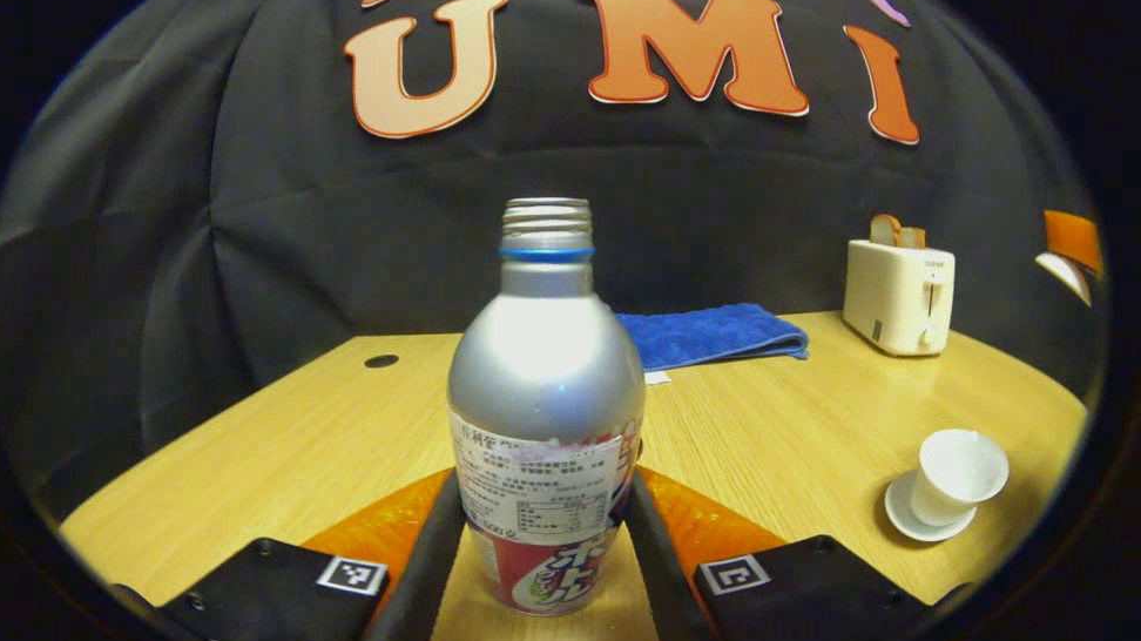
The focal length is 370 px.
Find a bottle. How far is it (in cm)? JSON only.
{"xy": [547, 372], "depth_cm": 8.2}
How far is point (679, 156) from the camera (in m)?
0.388
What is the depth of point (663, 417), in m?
0.268
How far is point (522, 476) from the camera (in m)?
0.083
